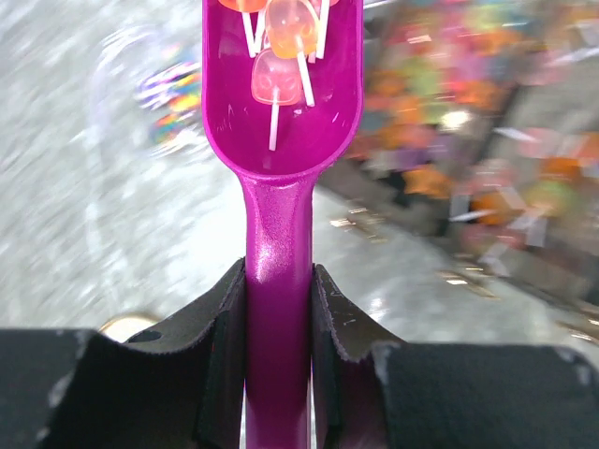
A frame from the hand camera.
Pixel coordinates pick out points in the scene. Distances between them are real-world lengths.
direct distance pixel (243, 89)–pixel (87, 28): 25.8cm
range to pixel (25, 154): 31.6cm
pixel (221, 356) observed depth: 8.0cm
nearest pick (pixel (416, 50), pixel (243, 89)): pixel (243, 89)
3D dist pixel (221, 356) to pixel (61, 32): 34.8cm
